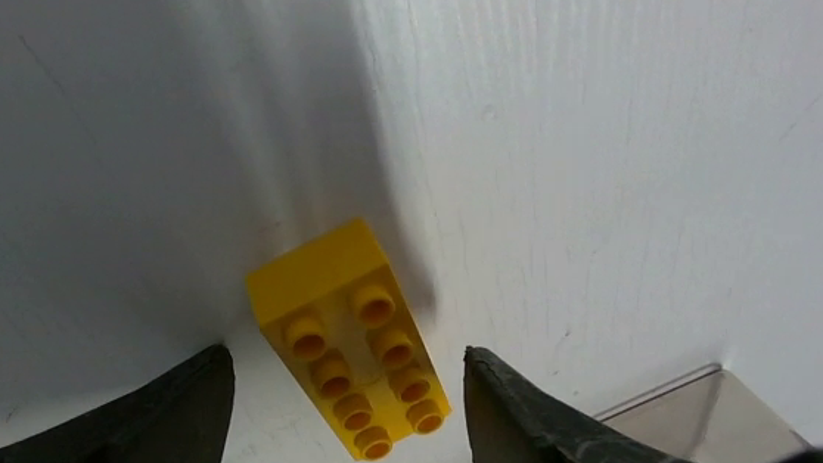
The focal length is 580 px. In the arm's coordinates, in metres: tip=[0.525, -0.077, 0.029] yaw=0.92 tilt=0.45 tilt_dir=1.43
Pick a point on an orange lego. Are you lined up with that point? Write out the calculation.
Orange lego: at (329, 308)
Where the gripper would land: (345, 358)
Gap right in the image ~ -0.006 m
Gap up in the image ~ 0.024 m
Image right, in the arm's axes = (cos(yaw), sin(yaw)) = (cos(0.92), sin(0.92)) = (0.606, 0.796)
Image up, in the arm's axes = (-sin(yaw), cos(yaw)) = (-0.796, 0.606)
Move = gap right * image right + gap up * image up = -0.006 * (0.606, 0.796) + 0.024 * (-0.796, 0.606) = (-0.023, 0.010) m
Goal = tip + move = (0.525, -0.077) + (-0.023, 0.010) = (0.502, -0.067) m
Length of the move = sqrt((-0.023)**2 + 0.010**2) = 0.025 m
Lined up (within 0.02 m)? 0.025 >= 0.02, so no
